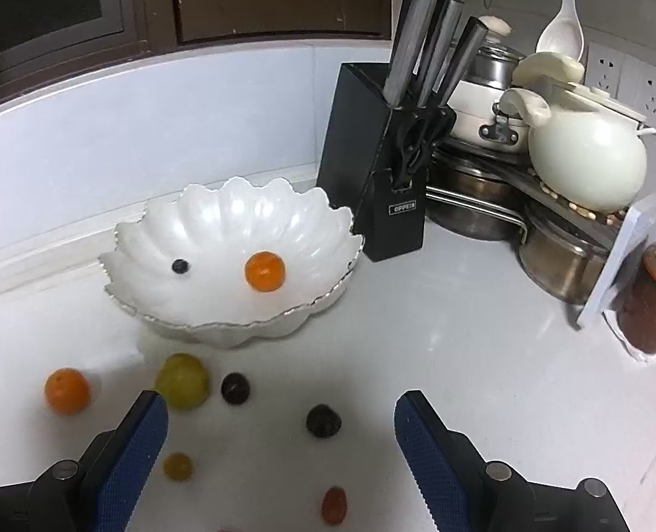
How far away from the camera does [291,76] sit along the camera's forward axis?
1.553 ft

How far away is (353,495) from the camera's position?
0.786 ft

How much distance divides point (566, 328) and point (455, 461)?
41.0cm

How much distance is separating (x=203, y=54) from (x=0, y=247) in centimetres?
39.1

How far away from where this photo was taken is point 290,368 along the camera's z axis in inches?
13.21

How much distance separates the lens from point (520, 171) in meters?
0.427

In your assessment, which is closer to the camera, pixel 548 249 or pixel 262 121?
pixel 548 249

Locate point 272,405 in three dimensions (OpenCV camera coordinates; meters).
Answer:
(-0.046, 0.120, 0.302)

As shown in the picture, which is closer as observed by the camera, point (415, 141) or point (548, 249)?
point (415, 141)

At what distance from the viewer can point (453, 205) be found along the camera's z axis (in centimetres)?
51.5

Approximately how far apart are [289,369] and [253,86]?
36.6 cm

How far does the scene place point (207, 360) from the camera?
33.7cm

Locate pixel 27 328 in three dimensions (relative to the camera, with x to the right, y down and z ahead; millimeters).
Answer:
(-368, 73, 346)

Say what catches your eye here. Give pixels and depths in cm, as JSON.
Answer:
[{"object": "white counter", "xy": [487, 359], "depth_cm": 35.1}, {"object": "scalloped white bowl", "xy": [228, 262], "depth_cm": 44.6}, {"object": "blueberry", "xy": [180, 267], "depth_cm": 42.1}]

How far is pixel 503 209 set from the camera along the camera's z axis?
0.464 meters

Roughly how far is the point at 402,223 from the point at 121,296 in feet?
1.090

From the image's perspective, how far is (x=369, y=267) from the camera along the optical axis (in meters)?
0.465

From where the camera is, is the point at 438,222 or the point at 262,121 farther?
the point at 438,222
